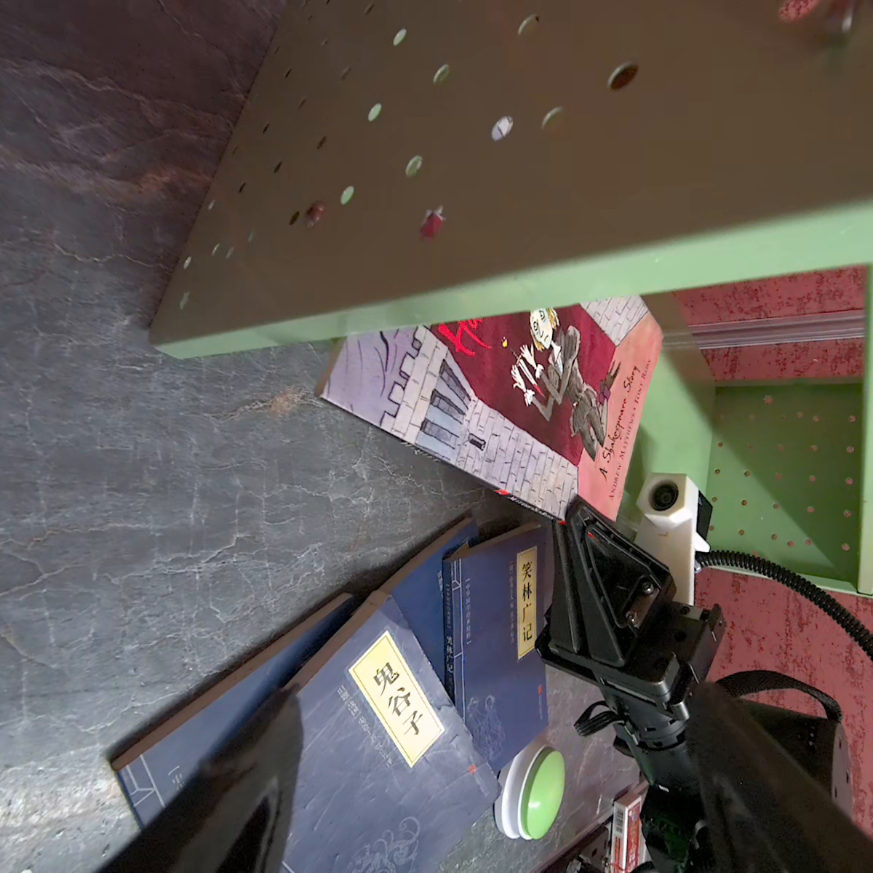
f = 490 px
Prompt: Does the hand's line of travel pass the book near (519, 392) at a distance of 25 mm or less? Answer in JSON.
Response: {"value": true}

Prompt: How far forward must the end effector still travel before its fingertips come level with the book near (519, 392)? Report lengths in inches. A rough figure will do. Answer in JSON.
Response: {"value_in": 6}

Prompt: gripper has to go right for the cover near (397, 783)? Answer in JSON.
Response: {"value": false}

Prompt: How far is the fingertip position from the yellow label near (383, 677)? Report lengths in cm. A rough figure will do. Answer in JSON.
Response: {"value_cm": 24}

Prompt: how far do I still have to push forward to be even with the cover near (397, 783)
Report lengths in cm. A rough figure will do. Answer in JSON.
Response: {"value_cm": 13}

